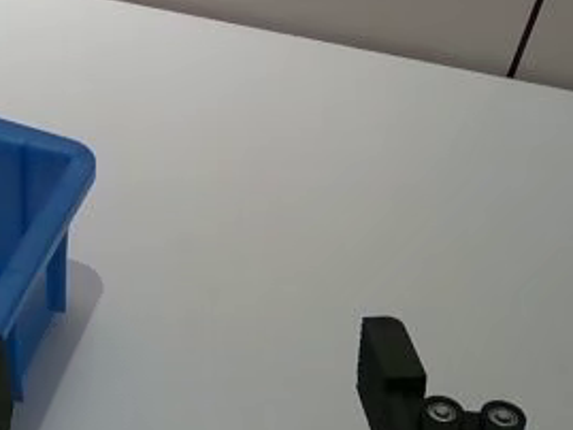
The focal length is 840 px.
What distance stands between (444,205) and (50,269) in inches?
8.56

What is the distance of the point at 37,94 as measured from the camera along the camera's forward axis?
0.455 metres

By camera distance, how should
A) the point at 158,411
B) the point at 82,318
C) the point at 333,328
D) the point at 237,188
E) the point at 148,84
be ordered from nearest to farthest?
the point at 158,411, the point at 82,318, the point at 333,328, the point at 237,188, the point at 148,84

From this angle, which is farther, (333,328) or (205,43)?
(205,43)

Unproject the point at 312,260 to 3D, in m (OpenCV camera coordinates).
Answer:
(0.011, 0.021, 0.402)

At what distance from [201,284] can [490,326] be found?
12.9 centimetres

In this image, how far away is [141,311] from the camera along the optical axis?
1.175 ft

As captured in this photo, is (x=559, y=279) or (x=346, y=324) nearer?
(x=346, y=324)

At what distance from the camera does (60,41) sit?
496 millimetres

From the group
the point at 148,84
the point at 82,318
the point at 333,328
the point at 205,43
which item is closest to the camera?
the point at 82,318

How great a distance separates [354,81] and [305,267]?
164 millimetres

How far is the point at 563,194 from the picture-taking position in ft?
1.559

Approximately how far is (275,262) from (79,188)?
122 mm

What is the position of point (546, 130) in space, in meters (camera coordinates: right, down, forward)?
(0.150, -0.051, 0.516)

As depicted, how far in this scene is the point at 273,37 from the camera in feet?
1.781

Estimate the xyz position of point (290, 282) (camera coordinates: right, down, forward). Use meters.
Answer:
(0.001, 0.030, 0.389)

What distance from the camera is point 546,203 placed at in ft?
1.535

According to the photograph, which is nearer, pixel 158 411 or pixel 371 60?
pixel 158 411

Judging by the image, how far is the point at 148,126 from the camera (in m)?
0.452

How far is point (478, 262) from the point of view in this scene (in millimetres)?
423

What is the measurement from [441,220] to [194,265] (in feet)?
0.438

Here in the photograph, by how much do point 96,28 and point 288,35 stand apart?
13.1 cm

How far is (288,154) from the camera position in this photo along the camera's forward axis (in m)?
0.457
